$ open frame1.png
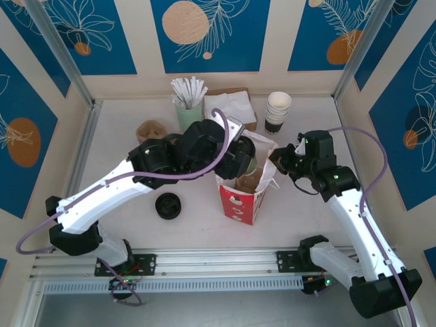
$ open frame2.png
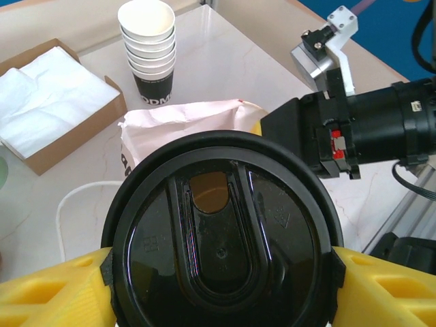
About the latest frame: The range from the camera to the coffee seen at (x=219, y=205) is 10 cm.
